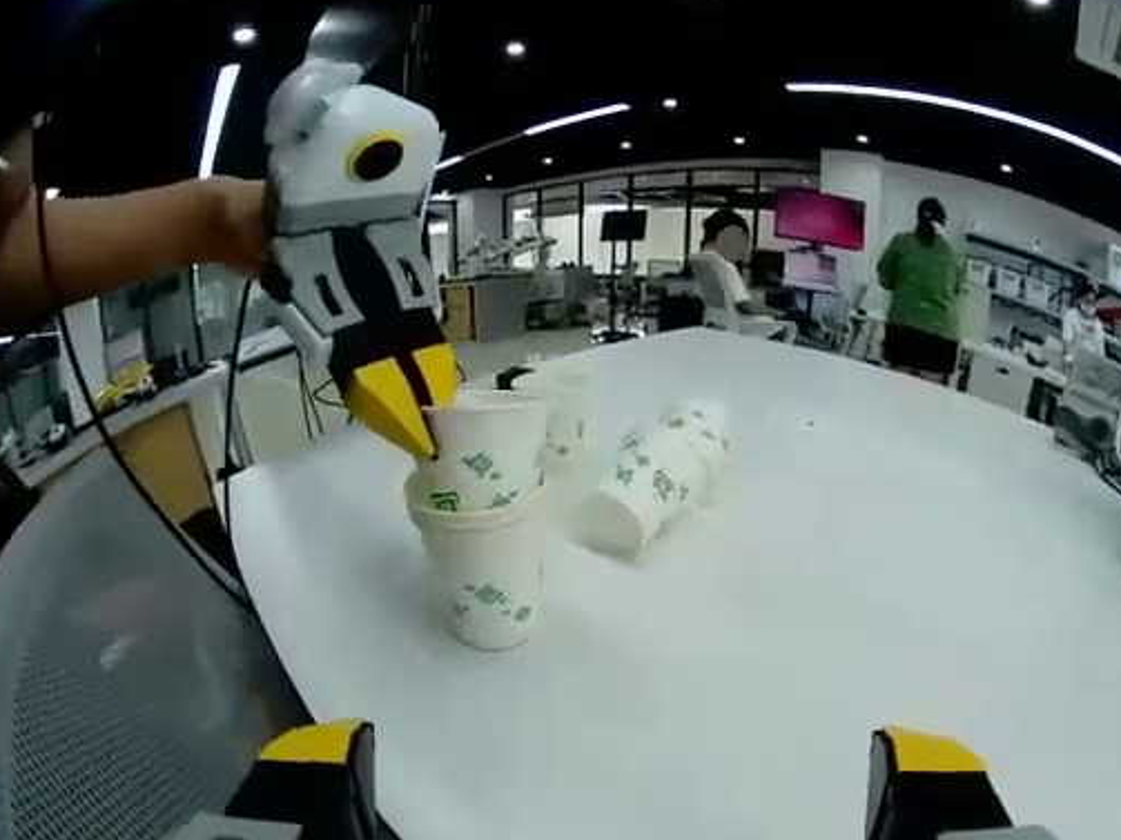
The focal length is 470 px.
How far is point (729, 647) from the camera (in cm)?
23.2
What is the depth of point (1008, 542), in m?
0.297
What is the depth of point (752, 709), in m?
0.198
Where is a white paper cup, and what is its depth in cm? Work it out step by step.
Pixel: (486, 469)
Opposite edges: (440, 451), (540, 451)
Span in pixels = 540 − 440 = 100 px
True span ≈ 4.3 cm
Depth = focal length × true span ÷ span in pixels = 470 × 4.3 ÷ 100 = 20.2 cm
